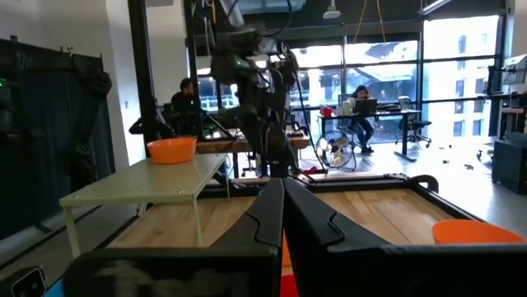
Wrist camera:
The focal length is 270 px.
[request] Tell me which way, left or right, the TCP should go for the perforated plate at column 146, row 182.
[reply] left
[request] Teleop check — nudging the hand 68 centimeters forward, would it still be short of the perforated plate at column 146, row 182? Write 1 for yes and 0 for no.
[reply] 0
